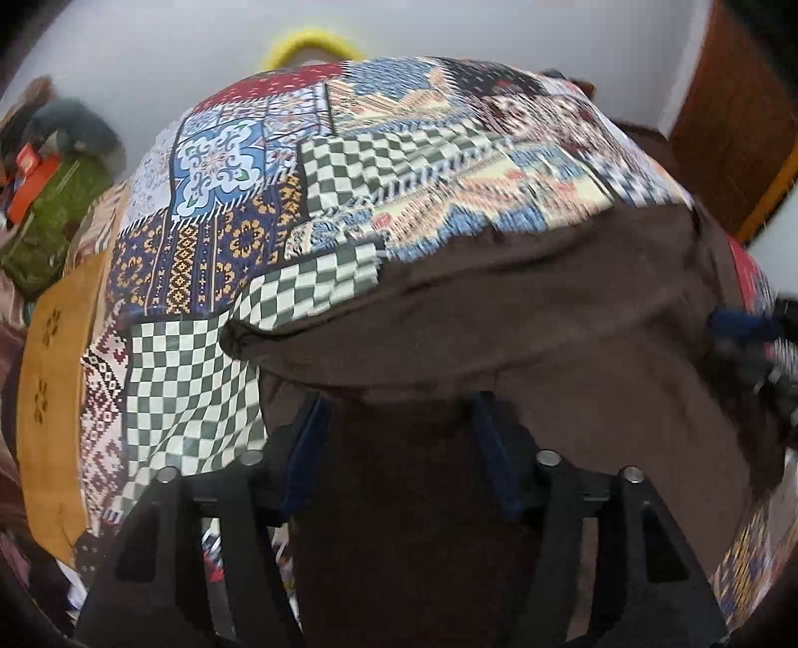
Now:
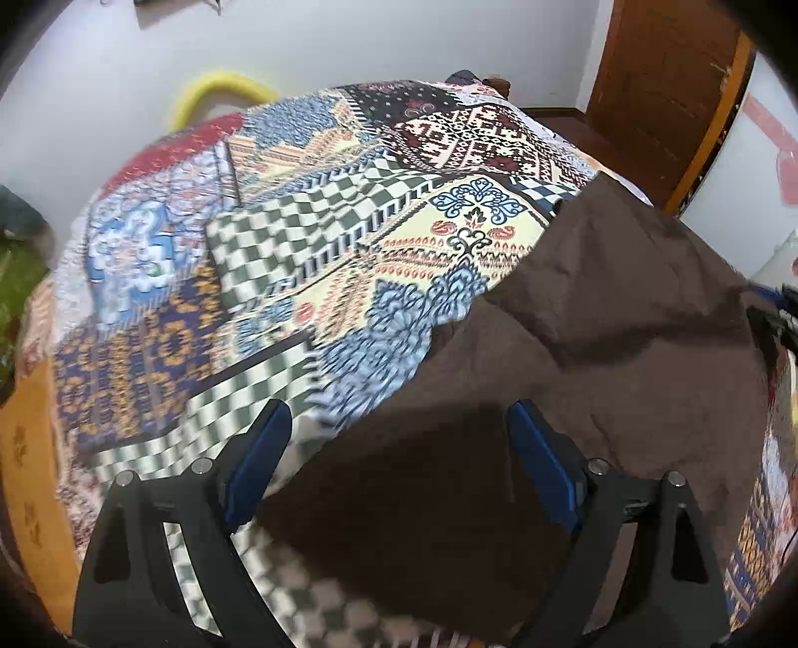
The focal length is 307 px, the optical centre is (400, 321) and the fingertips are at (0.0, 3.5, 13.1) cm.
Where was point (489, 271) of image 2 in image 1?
[549, 212]
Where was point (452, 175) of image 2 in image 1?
[529, 139]
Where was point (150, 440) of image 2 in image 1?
[198, 321]
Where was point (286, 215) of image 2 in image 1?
[376, 147]
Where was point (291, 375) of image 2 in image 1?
[359, 265]
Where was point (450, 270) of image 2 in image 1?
[516, 207]
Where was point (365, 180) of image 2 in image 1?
[451, 132]
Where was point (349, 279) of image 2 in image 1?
[426, 200]
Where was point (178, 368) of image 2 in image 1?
[245, 260]
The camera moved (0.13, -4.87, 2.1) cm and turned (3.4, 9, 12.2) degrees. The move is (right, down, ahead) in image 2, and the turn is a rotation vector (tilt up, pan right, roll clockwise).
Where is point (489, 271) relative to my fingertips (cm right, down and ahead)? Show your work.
Same point in image 1: (549, 212)
Lens distortion: too large to triangulate
Depth ≈ 17.3 cm
Right of the camera ≈ 5.2 cm
Down from the camera ≈ -2.9 cm
From the fingertips = (right, down, depth) − fingertips = (5.2, -2.9, 17.3) − (0.0, 3.5, 13.1) = (5.2, -6.4, 4.2) cm
Between the fingers? no
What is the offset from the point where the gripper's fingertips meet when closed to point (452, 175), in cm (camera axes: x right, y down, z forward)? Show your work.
Same point in image 1: (529, 139)
Lens distortion: too large to triangulate
Depth ≈ 22.2 cm
Right of the camera ≈ 4.1 cm
Down from the camera ≈ -11.6 cm
From the fingertips = (right, down, depth) − fingertips = (4.1, -11.6, 22.2) − (0.0, 3.5, 13.1) = (4.1, -15.1, 9.1) cm
Between the fingers? no
